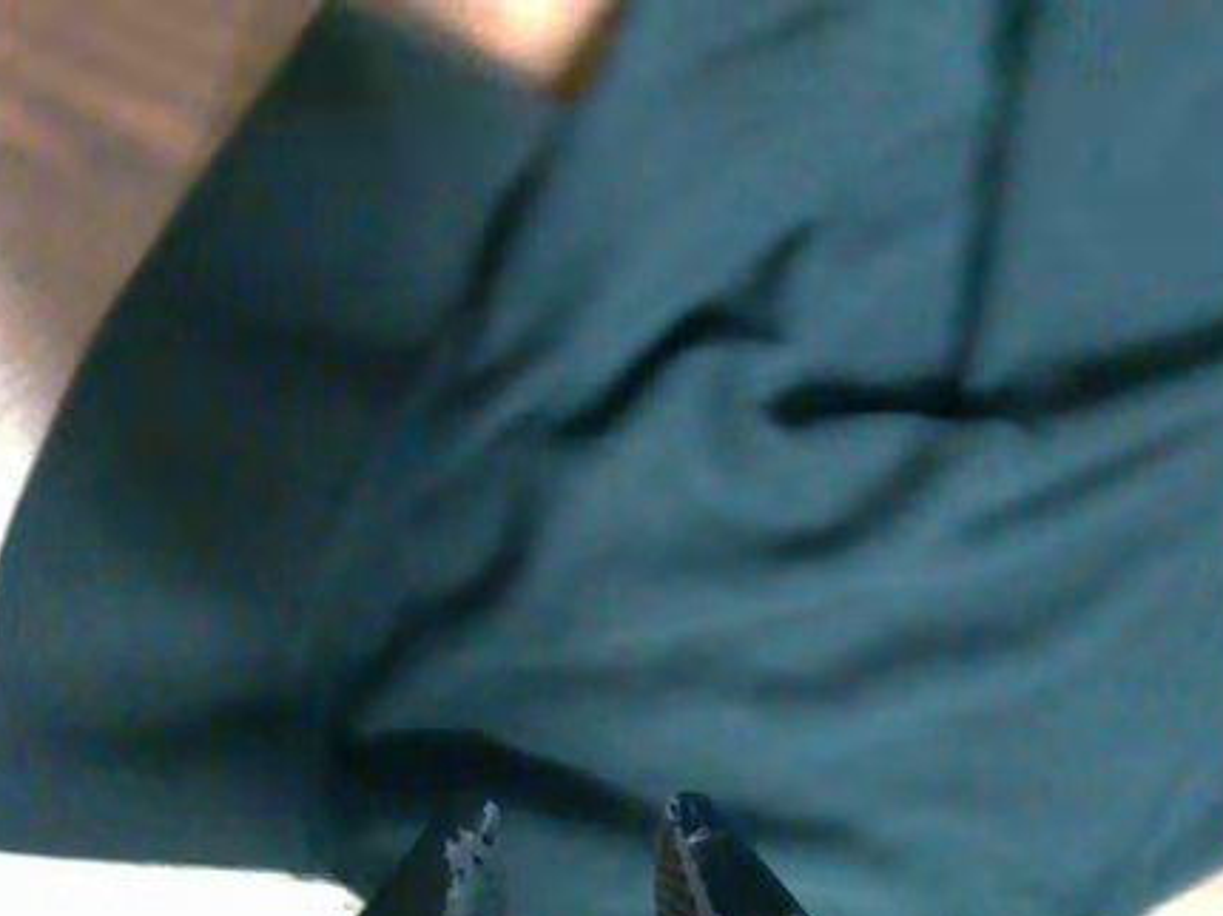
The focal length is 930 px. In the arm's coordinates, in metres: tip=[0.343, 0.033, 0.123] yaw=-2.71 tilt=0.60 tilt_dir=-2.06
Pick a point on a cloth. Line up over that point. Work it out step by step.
Cloth: at (786, 428)
Spot straight below the gripper: (296, 601)
Gap right in the image ≈ 0.141 m
Gap up in the image ≈ 0.041 m
Image right, in the arm's axes = (cos(yaw), sin(yaw)) = (cos(-2.71), sin(-2.71)) = (-0.908, -0.418)
Image up, in the arm's axes = (-sin(yaw), cos(yaw)) = (0.418, -0.908)
Move = gap right × image right + gap up × image up = 0.141 × (-0.908, -0.418) + 0.041 × (0.418, -0.908) = (-0.111, -0.096) m
New position = tip + move = (0.343, 0.033) + (-0.111, -0.096) = (0.232, -0.063) m
Distance to move = √((-0.111)² + (-0.096)²) = 0.147 m
Lined up already (within 0.02 m)? 0.147 ≥ 0.02, so no
